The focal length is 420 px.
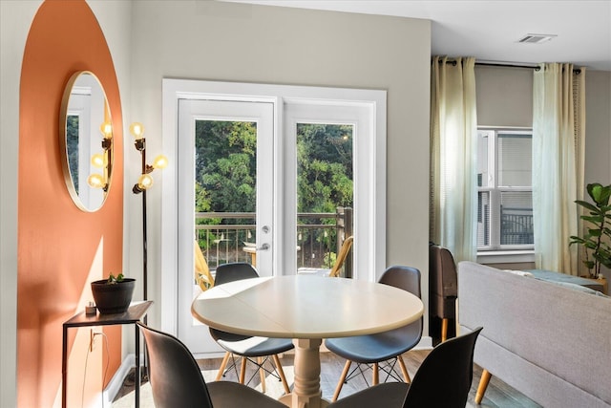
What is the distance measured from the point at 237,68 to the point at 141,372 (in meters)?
2.30

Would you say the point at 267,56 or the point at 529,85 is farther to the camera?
the point at 529,85

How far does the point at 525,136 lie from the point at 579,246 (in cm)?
138

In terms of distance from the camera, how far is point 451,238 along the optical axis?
431 cm

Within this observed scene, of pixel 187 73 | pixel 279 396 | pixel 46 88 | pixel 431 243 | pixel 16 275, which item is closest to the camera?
pixel 16 275

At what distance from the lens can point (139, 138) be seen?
9.20 ft

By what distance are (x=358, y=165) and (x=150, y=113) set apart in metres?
1.68

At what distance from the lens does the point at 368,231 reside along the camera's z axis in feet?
11.6

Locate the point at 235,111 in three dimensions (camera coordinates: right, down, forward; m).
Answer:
(-0.55, -0.73, 3.34)

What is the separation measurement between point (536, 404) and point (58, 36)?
10.4 feet

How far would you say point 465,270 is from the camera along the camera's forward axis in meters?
2.66

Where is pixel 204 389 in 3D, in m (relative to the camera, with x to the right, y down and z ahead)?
(-0.30, 0.55, 1.25)

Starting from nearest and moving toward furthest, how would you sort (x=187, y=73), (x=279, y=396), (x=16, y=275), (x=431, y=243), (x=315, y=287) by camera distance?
(x=16, y=275)
(x=315, y=287)
(x=279, y=396)
(x=187, y=73)
(x=431, y=243)

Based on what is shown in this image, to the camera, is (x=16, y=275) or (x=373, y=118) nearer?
(x=16, y=275)

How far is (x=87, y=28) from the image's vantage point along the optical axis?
221 centimetres

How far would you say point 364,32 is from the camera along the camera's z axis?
345 cm

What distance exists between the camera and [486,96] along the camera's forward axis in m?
4.69

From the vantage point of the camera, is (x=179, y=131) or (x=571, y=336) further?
(x=179, y=131)

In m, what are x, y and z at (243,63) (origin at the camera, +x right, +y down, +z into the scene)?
(-0.47, -1.08, 3.26)

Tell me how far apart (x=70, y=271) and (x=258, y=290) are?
0.86 metres

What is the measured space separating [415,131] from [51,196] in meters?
2.73

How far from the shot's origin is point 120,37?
2873mm

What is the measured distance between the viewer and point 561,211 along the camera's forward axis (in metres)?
4.63
